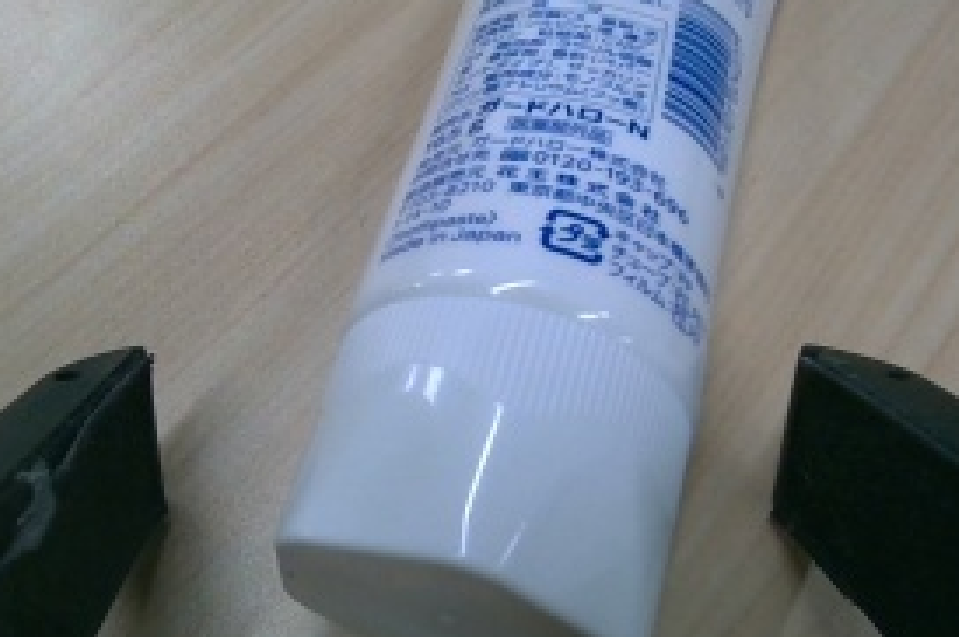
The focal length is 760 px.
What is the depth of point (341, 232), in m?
0.13
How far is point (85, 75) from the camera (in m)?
0.15
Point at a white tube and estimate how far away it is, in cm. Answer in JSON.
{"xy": [565, 215], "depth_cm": 7.6}
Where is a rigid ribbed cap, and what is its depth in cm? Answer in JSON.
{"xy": [495, 484], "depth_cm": 6.3}
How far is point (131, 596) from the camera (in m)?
0.10
